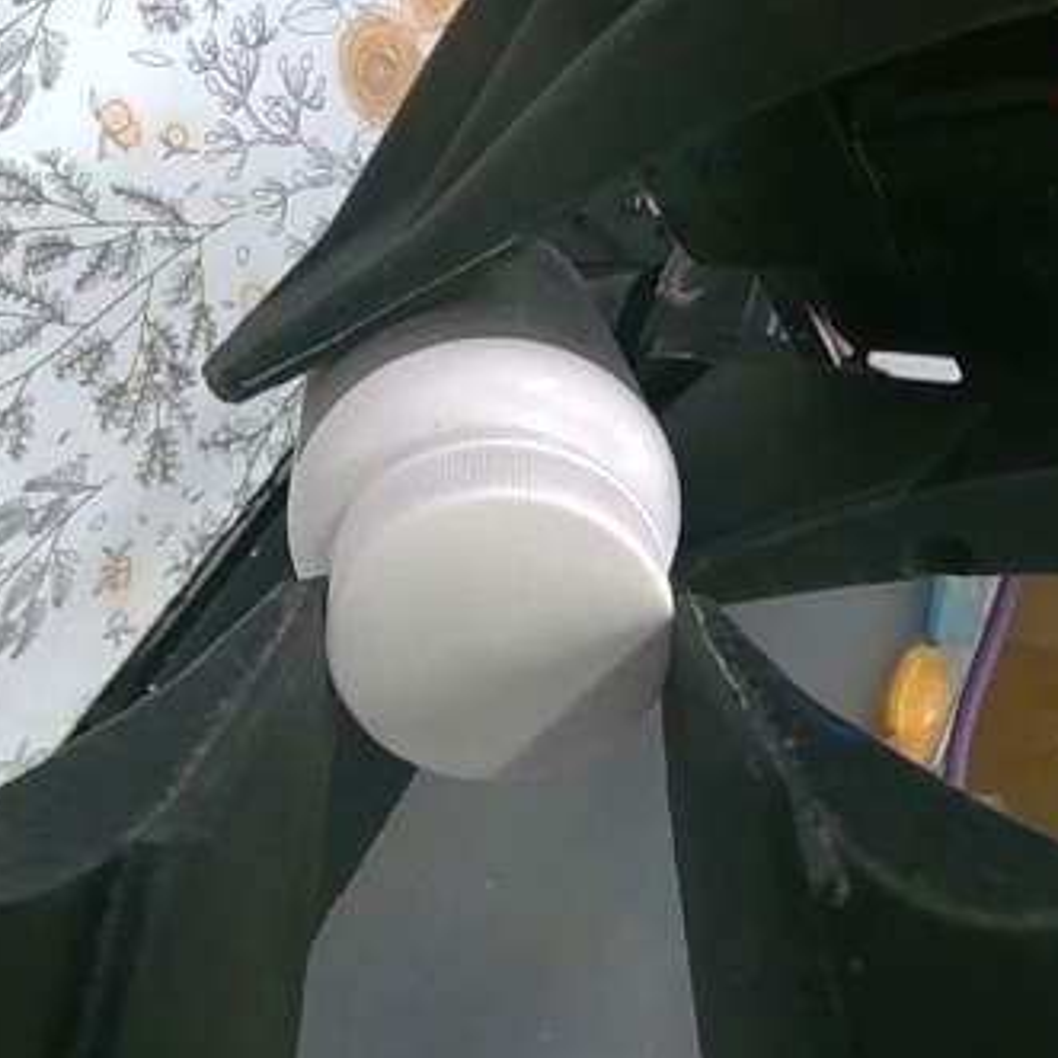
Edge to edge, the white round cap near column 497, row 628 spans 3.7 cm.
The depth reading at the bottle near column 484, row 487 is 13.1 cm.
